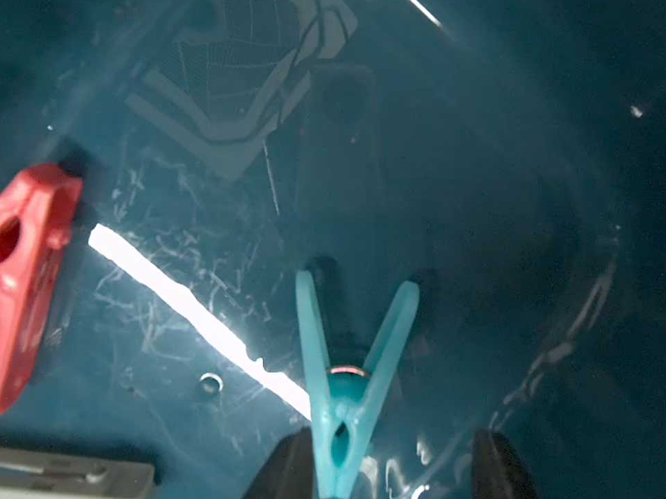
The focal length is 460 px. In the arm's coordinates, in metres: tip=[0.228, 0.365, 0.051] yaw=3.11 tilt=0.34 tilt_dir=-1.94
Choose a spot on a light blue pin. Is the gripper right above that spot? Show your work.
Light blue pin: pixel (348, 392)
Spot straight below the gripper: (390, 394)
Offset right in the picture ≈ -0.011 m
Offset up in the picture ≈ 0.001 m
Picture right, in the arm's axes = (cos(yaw), sin(yaw)) = (cos(3.11), sin(3.11)) = (-1.000, 0.032)
Picture up, in the arm's axes = (-sin(yaw), cos(yaw)) = (-0.032, -1.000)
Move = offset right * picture right + offset up * picture up = -0.011 * (-1.000, 0.032) + 0.001 * (-0.032, -1.000) = (0.011, -0.001) m
New position = tip + move = (0.228, 0.365) + (0.011, -0.001) = (0.239, 0.364) m
Length of the move = sqrt(0.011^2 + (-0.001)^2) = 0.011 m
Lined up (within 0.02 m)? 0.011 < 0.02, so yes
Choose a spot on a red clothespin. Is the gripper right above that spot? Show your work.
Red clothespin: pixel (3, 262)
Spot straight below the gripper: (390, 394)
Offset right in the picture ≈ -0.088 m
Offset up in the picture ≈ 0.034 m
Picture right, in the arm's axes = (cos(yaw), sin(yaw)) = (cos(3.11), sin(3.11)) = (-1.000, 0.032)
Picture up, in the arm's axes = (-sin(yaw), cos(yaw)) = (-0.032, -1.000)
Move = offset right * picture right + offset up * picture up = -0.088 * (-1.000, 0.032) + 0.034 * (-0.032, -1.000) = (0.087, -0.037) m
New position = tip + move = (0.228, 0.365) + (0.087, -0.037) = (0.315, 0.328) m
Length of the move = sqrt(0.087^2 + (-0.037)^2) = 0.095 m
Lined up (within 0.02 m)? 0.095 >= 0.02, so no
